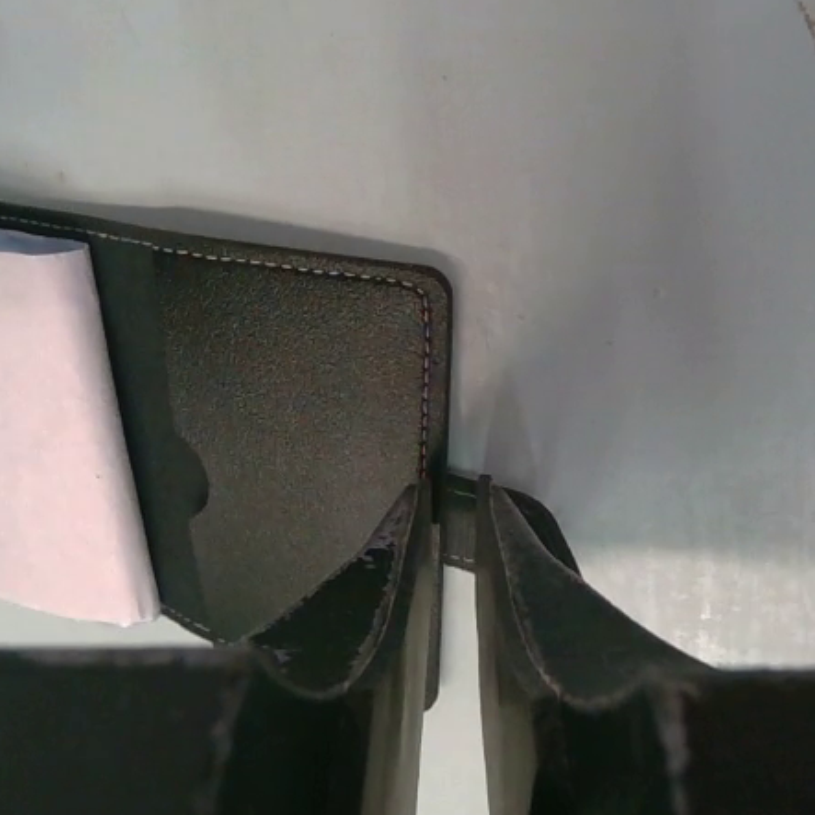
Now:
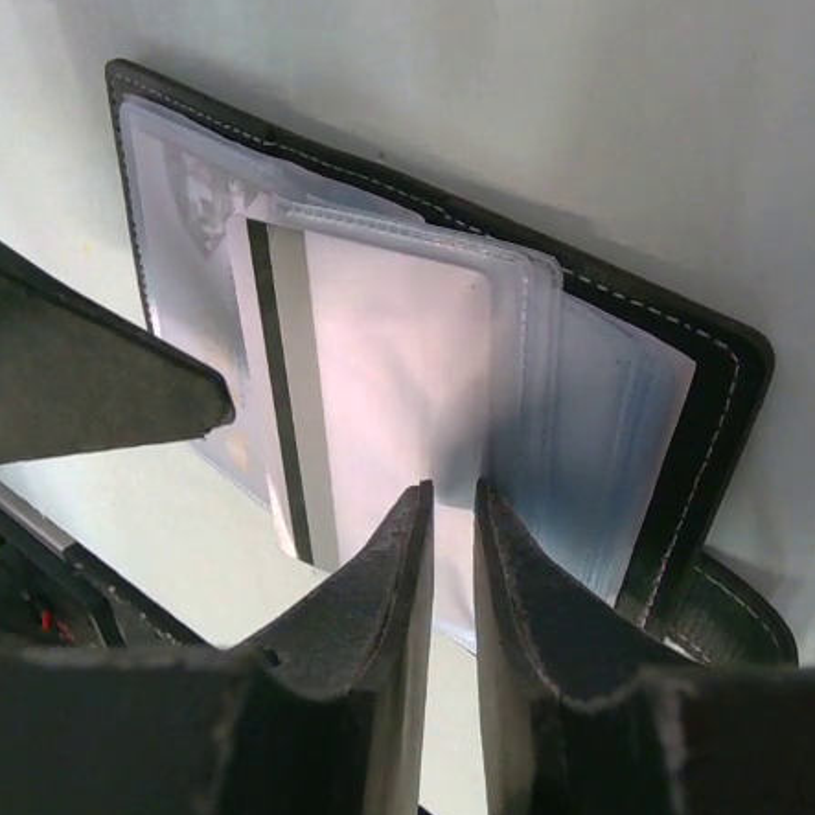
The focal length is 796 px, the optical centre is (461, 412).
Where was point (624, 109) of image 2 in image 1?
[287, 114]
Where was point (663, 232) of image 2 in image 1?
[343, 208]
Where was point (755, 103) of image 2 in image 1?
[381, 89]
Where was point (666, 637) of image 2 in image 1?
[442, 563]
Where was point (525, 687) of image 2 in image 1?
on the gripper
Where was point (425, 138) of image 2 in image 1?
[130, 176]
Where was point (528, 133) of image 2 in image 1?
[217, 151]
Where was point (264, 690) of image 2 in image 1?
on the gripper
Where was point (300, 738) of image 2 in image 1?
on the gripper
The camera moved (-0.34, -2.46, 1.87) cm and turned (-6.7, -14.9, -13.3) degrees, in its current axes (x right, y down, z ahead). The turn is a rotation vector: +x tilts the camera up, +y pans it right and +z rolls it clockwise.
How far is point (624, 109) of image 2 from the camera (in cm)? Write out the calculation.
Match in image 1: (287, 114)
Lens distortion: small
With the camera's turn undone = (287, 114) rotated by (6.7, 14.9, 13.3) degrees = (579, -3)
Disparity in y = -3 - 109 = -112 px
Pixels from centre = -3 - 412 = -415 px
Depth = (focal length * move down - pixels from centre * move ahead) / disparity = (796 * (-2.46) - (-415) * 1.87) / (-112) = (-1958.16 - (-776.05)) / (-112) = -1182.11 / (-112) = 10.6 cm
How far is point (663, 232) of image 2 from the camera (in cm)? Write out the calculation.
Match in image 1: (343, 208)
Lens distortion: small
With the camera's turn undone = (343, 208) rotated by (6.7, 14.9, 13.3) degrees = (613, 106)
Disparity in y = 106 - 232 = -126 px
Pixels from centre = 106 - 412 = -306 px
Depth = (focal length * move down - pixels from centre * move ahead) / disparity = (796 * (-2.46) - (-306) * 1.87) / (-126) = (-1958.16 - (-572.22)) / (-126) = -1385.94 / (-126) = 11.0 cm
